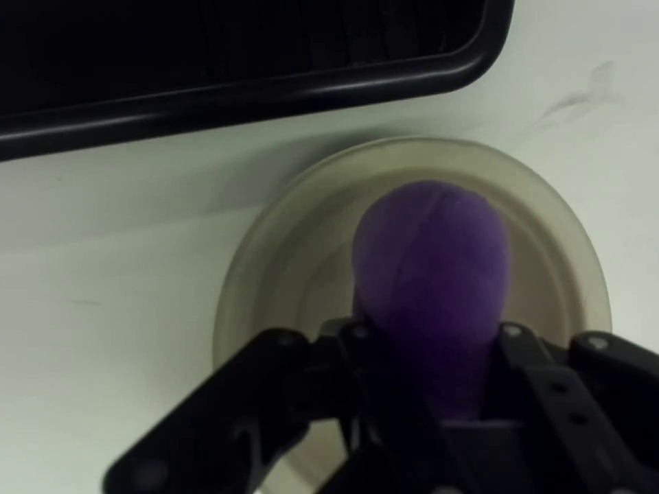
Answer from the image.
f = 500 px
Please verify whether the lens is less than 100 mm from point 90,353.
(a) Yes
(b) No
b
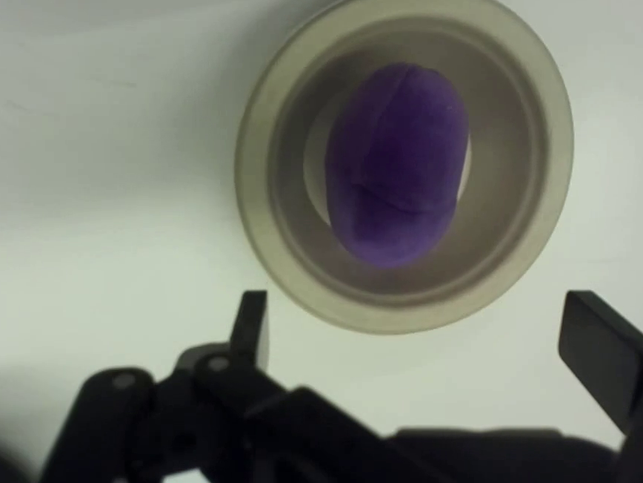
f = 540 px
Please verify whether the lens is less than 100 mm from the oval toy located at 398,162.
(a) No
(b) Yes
a
